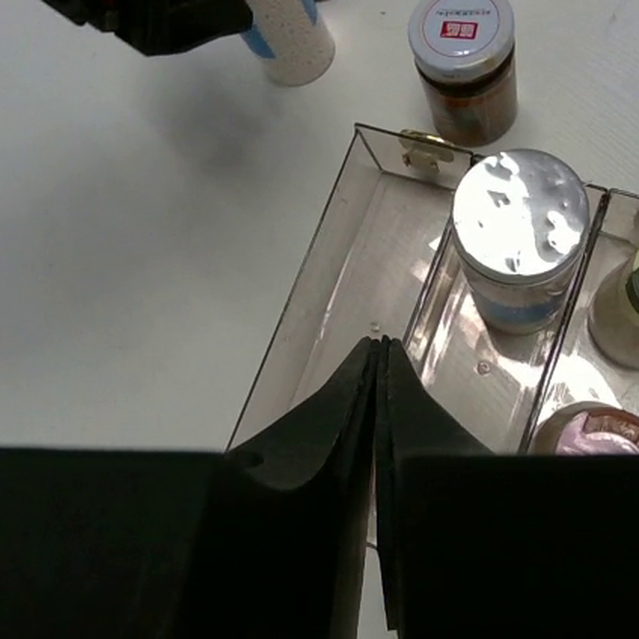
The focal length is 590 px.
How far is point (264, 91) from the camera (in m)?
0.47
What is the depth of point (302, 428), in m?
0.09
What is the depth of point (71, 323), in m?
0.45
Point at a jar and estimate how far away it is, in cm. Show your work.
Pixel: (460, 27)
Opposite edges: (416, 65), (514, 61)
Size in the image = √((514 − 416)² + (65 − 61)²) = 98 px
True size ≈ 5.8 cm
Distance = focal length × true size ÷ size in the image = 590 × 5.8 ÷ 98 = 34.9 cm
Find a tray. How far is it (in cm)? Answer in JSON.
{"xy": [380, 273], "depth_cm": 41.3}
